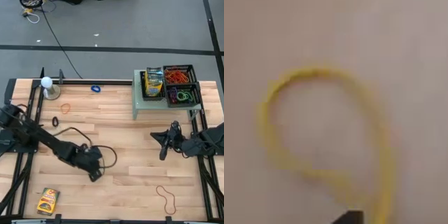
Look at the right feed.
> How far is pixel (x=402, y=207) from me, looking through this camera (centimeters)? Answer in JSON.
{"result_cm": 12.7}
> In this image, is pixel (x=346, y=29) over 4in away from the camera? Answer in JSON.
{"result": true}
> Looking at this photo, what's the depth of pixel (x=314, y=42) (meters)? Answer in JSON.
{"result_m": 0.135}
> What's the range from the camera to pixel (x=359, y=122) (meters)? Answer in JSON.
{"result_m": 0.131}
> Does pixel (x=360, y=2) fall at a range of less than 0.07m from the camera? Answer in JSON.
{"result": false}
